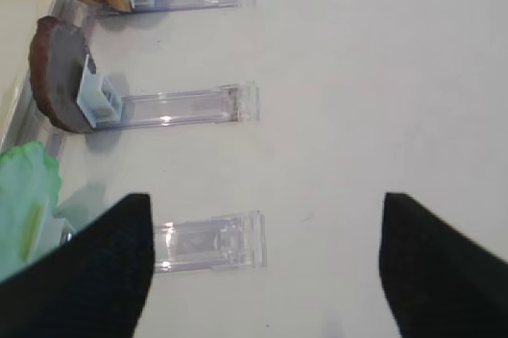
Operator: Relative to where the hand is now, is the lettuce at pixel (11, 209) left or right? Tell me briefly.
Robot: The lettuce at pixel (11, 209)? left.
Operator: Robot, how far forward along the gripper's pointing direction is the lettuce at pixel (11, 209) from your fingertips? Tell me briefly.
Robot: 13.9cm ahead.
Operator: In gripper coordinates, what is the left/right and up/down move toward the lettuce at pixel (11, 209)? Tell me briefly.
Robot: Move the gripper 15.1cm left and 8.1cm down.
